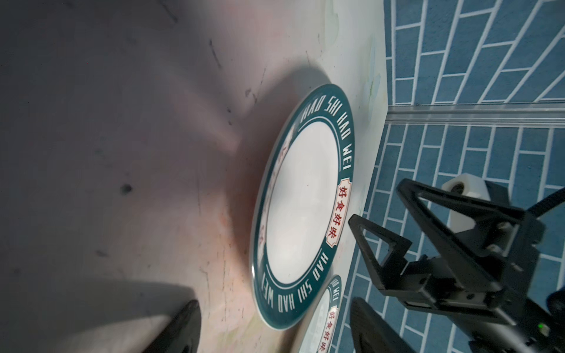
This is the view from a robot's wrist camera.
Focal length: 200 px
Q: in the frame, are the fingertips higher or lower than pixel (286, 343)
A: higher
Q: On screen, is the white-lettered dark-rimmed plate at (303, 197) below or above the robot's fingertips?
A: above
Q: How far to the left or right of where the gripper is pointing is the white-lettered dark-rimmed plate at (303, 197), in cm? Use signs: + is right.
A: +2.1
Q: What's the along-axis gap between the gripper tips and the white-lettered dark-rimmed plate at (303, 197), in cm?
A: 7.6
